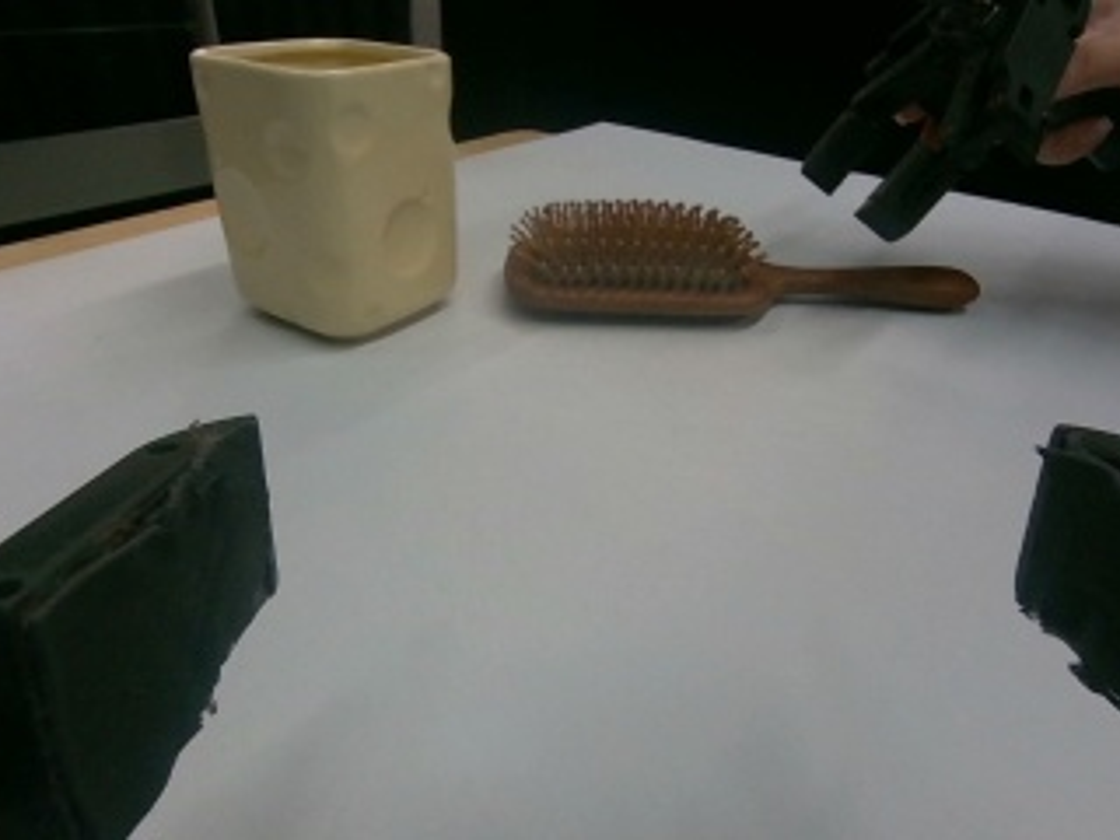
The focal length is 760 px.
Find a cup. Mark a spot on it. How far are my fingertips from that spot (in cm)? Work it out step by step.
Where the fingertips would meet: pixel (638, 470), depth ≈ 11.4 cm
Cup: pixel (323, 110), depth ≈ 27.4 cm
Forward = object depth − fingertip depth = 27.4 − 11.4 = 16.0 cm
Right of the fingertips ≈ -10.0 cm
Down from the fingertips ≈ -12.0 cm
Total distance = √(forward² + right² + down²) = √(16.0² + (-10.0)² + (-12.0)²) = 22.4 cm
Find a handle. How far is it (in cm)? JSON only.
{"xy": [915, 288], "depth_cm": 38.3}
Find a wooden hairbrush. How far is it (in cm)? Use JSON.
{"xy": [607, 257], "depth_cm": 34.9}
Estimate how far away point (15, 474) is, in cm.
24.7
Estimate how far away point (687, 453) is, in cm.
27.4
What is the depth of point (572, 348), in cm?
34.0
